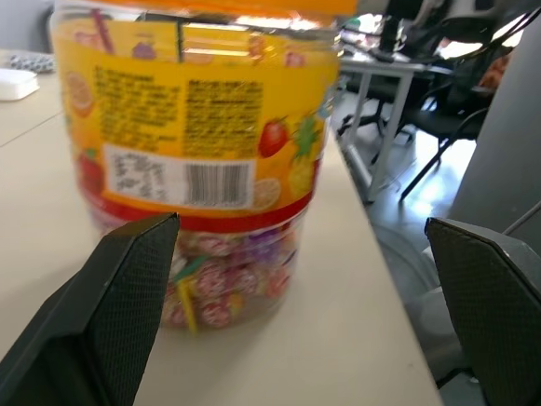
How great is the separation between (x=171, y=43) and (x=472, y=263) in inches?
4.15

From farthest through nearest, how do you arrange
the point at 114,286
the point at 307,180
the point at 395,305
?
1. the point at 395,305
2. the point at 307,180
3. the point at 114,286

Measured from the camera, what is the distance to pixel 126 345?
0.221 ft

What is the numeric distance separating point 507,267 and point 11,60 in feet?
2.481

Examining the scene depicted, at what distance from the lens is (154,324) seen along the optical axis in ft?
0.270

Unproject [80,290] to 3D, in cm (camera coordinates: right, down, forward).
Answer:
(-3.2, 1.5, 6.2)

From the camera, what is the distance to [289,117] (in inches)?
5.70

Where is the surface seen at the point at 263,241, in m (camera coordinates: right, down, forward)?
(-0.003, 0.019, 0.177)

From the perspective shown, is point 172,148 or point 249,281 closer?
point 172,148

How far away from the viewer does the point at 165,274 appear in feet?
0.301

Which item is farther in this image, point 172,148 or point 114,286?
point 172,148

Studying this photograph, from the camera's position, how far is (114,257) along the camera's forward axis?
0.068 meters

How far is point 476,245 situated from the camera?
78 mm

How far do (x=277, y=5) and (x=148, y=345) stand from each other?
11.1 cm

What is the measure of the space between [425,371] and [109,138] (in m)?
0.207

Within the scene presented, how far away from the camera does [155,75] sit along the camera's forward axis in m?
0.119

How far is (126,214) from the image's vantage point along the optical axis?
0.502 ft

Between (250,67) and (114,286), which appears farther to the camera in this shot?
(250,67)

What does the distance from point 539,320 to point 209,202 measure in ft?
0.373

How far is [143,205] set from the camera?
0.148 m

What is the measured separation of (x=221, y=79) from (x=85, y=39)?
0.152ft

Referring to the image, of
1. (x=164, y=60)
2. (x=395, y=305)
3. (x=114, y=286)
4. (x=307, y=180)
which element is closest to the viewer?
(x=114, y=286)

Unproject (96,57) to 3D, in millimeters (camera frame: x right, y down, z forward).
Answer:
(-57, -48, 121)
